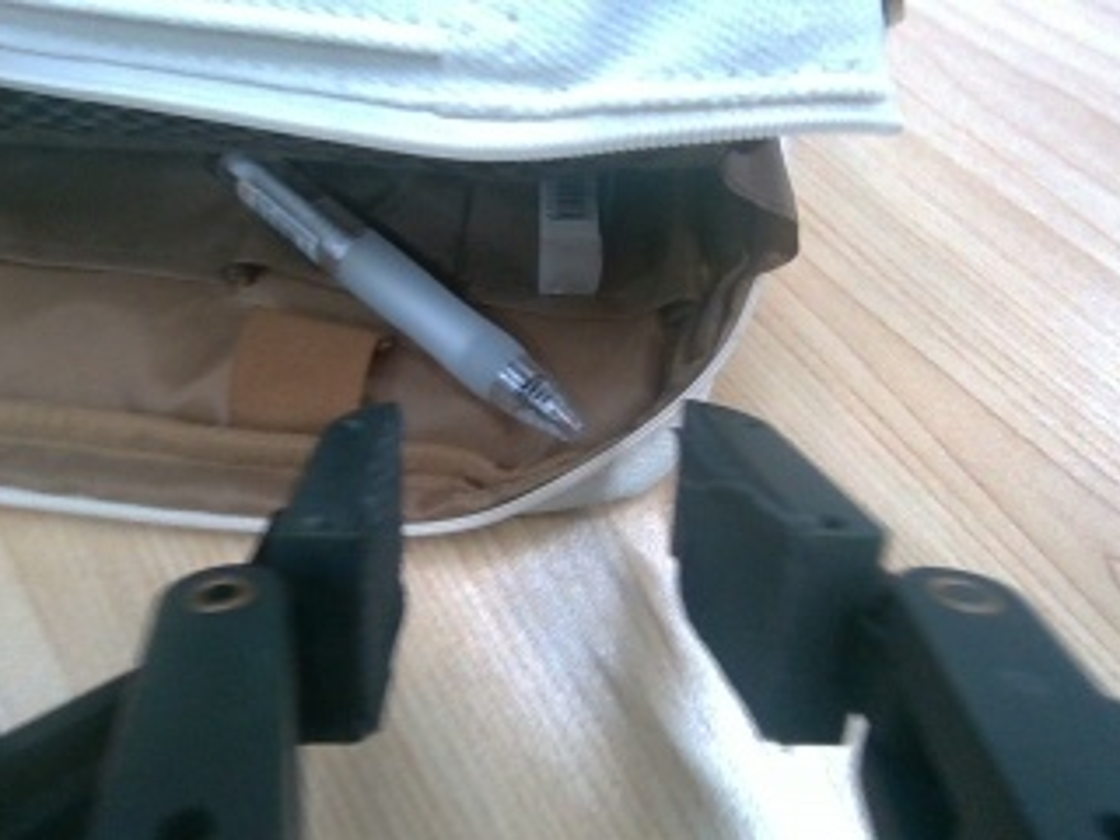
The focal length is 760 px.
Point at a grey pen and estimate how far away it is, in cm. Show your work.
Position in the image: (411, 302)
Edge pixels: (383, 318), (422, 269)
Size in pixels = sqrt((422 - 383)^2 + (318 - 269)^2) = 63 px
Physical size: about 1.1 cm
Distance = focal length * physical size / size in pixels = 760 * 1.1 / 63 = 13.3 cm
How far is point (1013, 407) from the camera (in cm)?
14.0
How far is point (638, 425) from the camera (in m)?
0.128
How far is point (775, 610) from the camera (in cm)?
7.5
